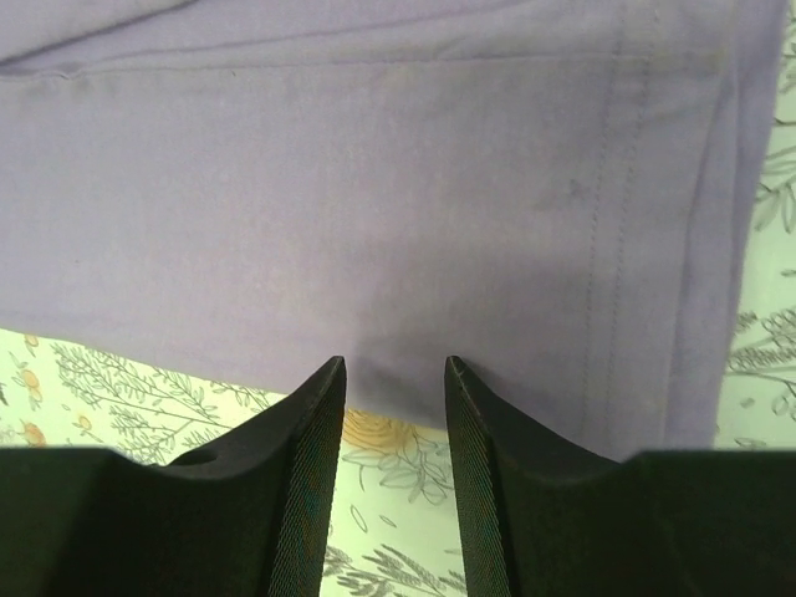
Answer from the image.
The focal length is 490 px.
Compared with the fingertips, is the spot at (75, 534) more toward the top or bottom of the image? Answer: bottom
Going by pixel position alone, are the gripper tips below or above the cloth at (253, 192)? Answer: below
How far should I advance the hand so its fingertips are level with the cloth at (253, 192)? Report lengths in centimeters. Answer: 5.4 centimeters
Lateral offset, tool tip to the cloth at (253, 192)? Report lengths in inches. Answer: 1.9 inches left
